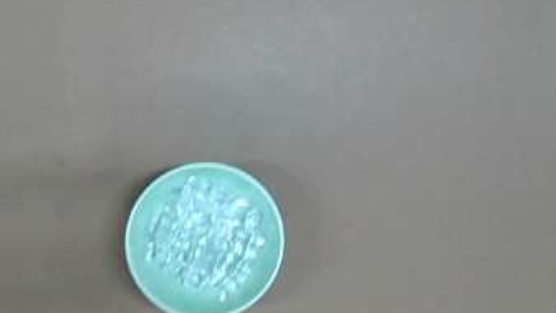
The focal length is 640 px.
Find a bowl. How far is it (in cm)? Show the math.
Position in the image: (138, 237)
Opposite edges: (124, 241), (283, 241)
Apparent size = 283 - 124 = 159 px
Real size ≈ 13.7 cm
Distance = focal length × real size / apparent size = 640 × 13.7 / 159 = 55.1 cm
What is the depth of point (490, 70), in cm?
59.9
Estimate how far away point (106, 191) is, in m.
0.588
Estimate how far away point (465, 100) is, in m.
0.599
